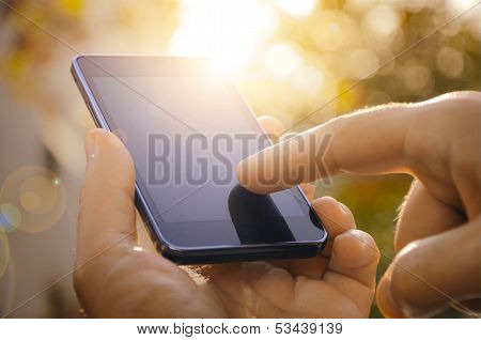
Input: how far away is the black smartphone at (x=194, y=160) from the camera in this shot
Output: 38 cm or so.
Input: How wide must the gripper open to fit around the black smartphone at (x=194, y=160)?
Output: Approximately 6 cm.
